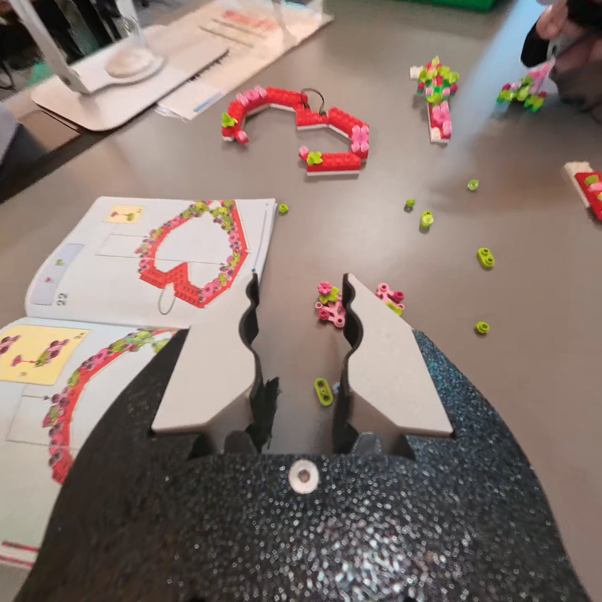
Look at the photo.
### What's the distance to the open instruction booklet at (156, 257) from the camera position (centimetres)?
Somewhere near 19.8 cm.

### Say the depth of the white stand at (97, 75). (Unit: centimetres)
I'd estimate 32.7 cm.

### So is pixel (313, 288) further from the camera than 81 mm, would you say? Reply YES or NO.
YES

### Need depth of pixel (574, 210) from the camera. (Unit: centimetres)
Approximately 20.1 cm.

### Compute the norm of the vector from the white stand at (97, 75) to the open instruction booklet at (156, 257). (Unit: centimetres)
About 32.5 cm, straight-line.

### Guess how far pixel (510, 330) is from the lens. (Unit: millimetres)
Around 164 mm.

